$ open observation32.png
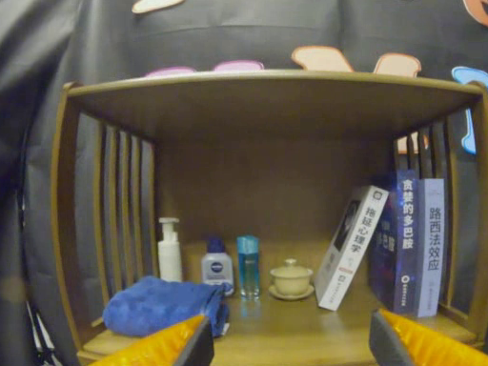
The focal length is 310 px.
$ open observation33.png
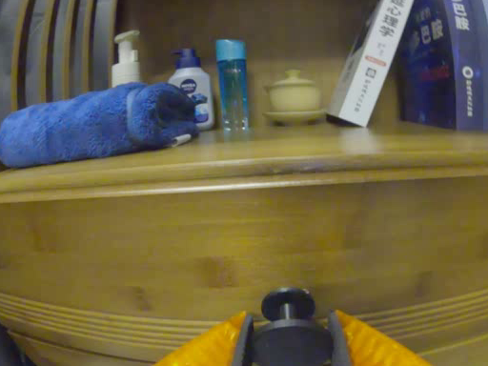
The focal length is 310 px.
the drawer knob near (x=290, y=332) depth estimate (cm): 11.0
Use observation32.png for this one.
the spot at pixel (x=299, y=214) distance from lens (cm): 65.3
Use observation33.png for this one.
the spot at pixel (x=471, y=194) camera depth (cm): 12.8
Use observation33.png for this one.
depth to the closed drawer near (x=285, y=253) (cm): 14.4
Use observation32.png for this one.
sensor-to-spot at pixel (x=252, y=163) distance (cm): 67.1
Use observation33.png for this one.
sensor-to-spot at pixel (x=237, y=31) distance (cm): 44.8
